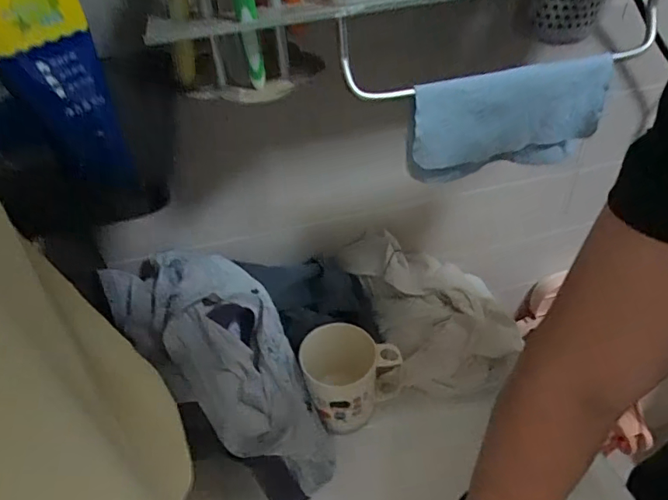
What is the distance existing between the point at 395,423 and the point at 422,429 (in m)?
0.034

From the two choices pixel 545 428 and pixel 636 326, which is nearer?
pixel 636 326

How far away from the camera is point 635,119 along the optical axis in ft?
1.832

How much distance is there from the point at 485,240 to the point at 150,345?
45.0cm

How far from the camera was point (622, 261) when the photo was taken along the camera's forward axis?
26.6 centimetres

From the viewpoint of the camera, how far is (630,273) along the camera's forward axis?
0.263 m

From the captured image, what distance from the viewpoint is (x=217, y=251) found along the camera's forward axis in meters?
0.542

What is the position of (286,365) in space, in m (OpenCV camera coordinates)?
(-0.049, 0.119, 0.483)

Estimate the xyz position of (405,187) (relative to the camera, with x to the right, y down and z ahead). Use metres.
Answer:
(0.084, -0.074, 0.555)

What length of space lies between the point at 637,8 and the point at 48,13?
0.510 metres

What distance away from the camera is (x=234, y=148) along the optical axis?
0.446m

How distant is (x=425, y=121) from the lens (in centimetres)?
35.3

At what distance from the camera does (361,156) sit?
19.94 inches

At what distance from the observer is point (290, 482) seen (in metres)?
0.487

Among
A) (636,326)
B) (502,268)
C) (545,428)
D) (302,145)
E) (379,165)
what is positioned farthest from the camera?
(502,268)

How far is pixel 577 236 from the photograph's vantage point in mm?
659

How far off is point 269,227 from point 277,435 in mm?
226

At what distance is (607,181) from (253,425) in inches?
20.78

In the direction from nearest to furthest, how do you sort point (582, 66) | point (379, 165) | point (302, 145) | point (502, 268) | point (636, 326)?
point (636, 326) → point (582, 66) → point (302, 145) → point (379, 165) → point (502, 268)

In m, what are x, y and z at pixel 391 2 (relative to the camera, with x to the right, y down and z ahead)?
(0.039, -0.167, 0.316)

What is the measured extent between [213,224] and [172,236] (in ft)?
0.150

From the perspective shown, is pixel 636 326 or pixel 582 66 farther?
pixel 582 66
